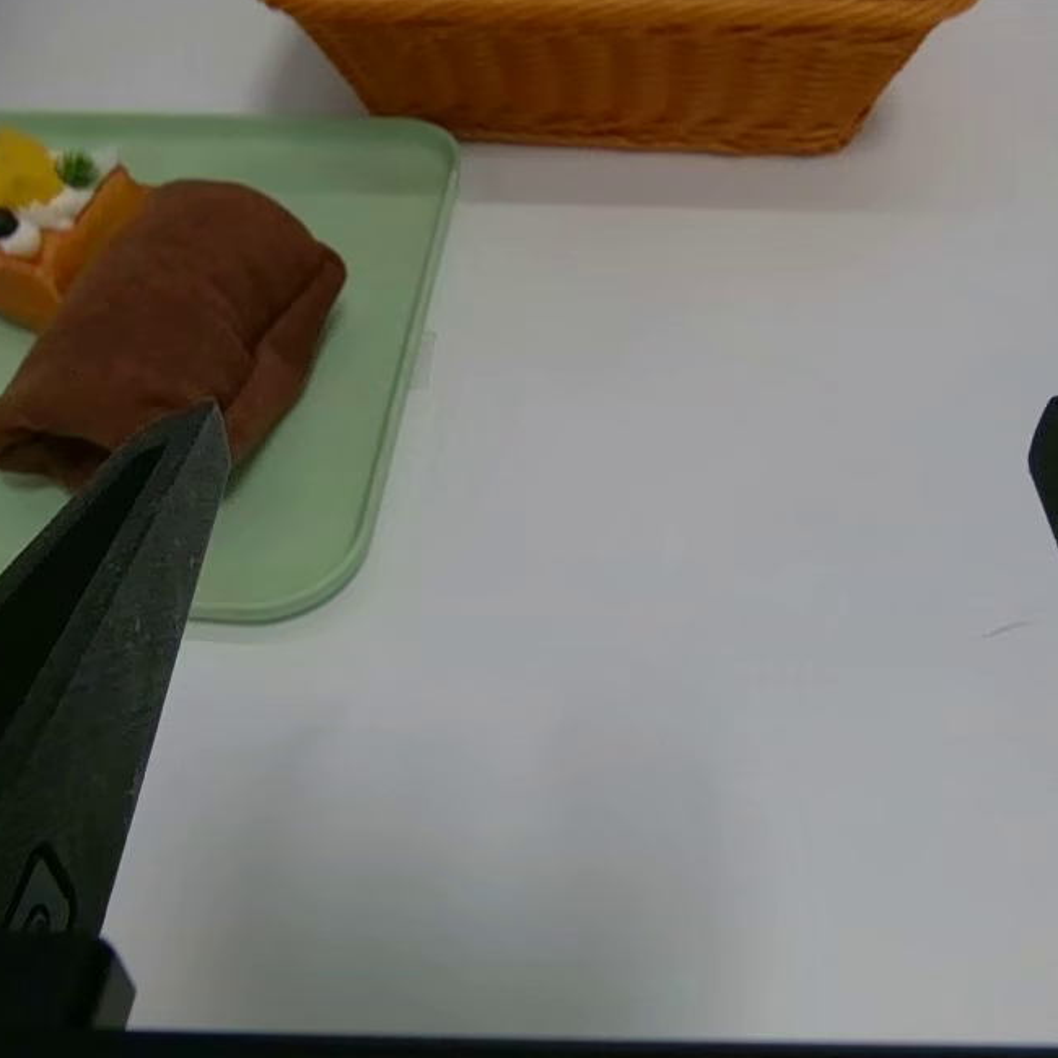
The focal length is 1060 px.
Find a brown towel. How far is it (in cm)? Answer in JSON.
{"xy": [196, 306], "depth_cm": 33.5}
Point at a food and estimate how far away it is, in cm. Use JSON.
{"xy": [38, 205], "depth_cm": 39.3}
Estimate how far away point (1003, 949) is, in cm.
25.7
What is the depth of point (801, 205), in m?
0.449
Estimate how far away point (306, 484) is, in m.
0.359
